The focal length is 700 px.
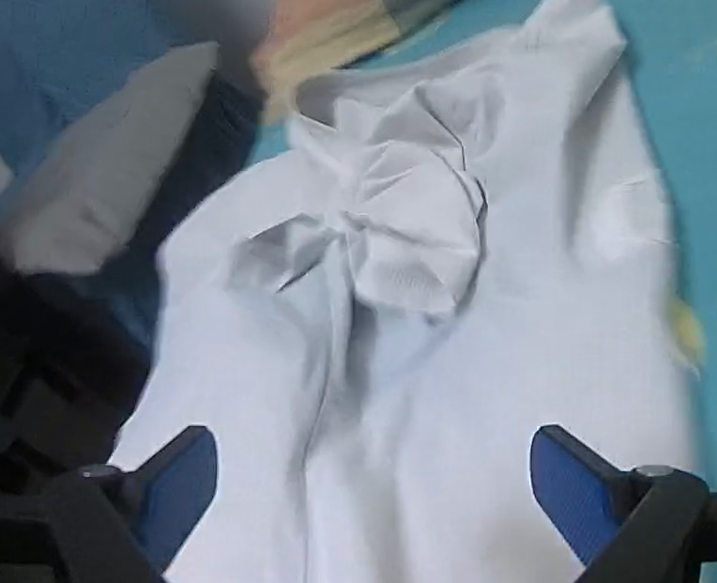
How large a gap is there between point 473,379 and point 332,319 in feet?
0.24

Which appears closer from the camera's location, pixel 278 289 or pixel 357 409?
pixel 357 409

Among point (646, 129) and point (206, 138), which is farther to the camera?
point (206, 138)

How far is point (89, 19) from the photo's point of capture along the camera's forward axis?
954 millimetres

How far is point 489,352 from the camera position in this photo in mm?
279

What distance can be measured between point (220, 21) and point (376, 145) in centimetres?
90.3

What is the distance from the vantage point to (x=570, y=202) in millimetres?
303

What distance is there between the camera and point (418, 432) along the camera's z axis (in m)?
0.27

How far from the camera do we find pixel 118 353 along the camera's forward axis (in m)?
0.87

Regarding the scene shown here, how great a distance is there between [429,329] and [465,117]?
121 mm

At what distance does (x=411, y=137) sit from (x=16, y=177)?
131.2 centimetres

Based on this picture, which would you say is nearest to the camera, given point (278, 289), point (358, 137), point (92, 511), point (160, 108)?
point (92, 511)

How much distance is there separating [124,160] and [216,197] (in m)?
0.36

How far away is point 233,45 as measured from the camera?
3.834 ft

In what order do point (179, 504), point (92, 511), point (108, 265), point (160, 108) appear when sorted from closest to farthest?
point (92, 511)
point (179, 504)
point (108, 265)
point (160, 108)

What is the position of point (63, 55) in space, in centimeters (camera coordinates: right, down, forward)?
(-48.8, -38.5, 103.1)

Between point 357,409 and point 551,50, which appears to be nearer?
point 357,409

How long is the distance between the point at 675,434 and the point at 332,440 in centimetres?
14.1

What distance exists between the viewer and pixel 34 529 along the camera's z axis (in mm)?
79

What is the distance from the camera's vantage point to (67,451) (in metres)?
1.33

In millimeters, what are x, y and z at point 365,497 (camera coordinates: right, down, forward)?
(2, 78, 258)

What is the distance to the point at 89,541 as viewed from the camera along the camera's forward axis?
0.246ft

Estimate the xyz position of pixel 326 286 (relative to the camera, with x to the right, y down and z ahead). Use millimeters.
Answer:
(-15, -2, 331)
